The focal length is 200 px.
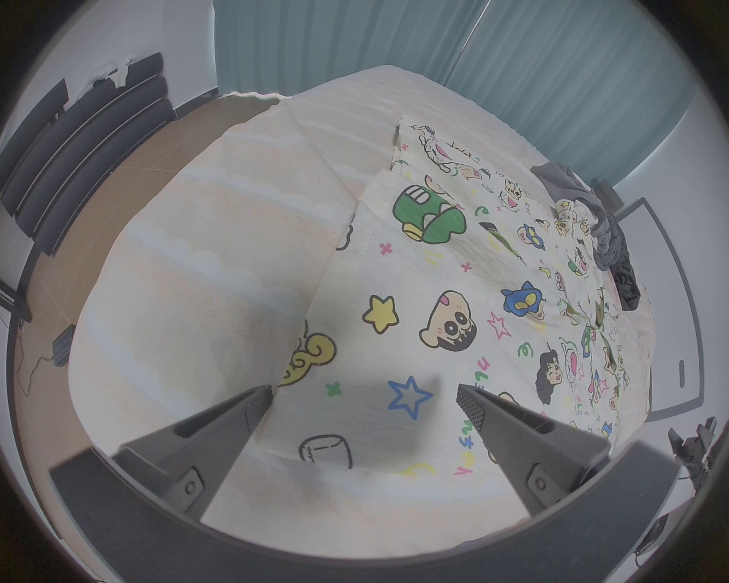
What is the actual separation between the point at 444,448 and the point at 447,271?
117 millimetres

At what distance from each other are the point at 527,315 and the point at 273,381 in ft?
0.693

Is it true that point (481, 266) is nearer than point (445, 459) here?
No

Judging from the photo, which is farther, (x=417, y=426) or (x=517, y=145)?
(x=517, y=145)

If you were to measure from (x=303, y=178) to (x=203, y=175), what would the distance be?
9.9 cm

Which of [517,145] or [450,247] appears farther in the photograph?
[517,145]

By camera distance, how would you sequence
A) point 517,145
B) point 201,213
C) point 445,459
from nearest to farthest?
point 445,459, point 201,213, point 517,145

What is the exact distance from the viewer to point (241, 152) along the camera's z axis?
0.154 meters

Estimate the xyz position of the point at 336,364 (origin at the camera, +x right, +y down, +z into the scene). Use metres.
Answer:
(-0.014, 0.038, 0.100)

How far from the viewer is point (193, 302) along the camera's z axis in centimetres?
9.4

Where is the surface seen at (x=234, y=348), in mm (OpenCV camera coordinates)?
(-70, 30, 92)

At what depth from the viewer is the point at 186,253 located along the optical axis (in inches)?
4.10

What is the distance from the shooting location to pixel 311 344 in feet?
0.328

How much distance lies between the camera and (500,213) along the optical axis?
218 mm

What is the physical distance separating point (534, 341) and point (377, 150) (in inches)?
10.32

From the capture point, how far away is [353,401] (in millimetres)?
96

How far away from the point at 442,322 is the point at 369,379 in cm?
6.0

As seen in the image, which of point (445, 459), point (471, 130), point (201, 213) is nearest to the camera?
point (445, 459)

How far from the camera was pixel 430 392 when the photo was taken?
10.4 centimetres

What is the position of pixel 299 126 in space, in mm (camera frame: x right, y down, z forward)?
(-79, -202, 190)

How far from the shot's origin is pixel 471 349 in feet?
0.393

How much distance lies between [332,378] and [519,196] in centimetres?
40.5

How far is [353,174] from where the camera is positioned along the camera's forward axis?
0.173 metres
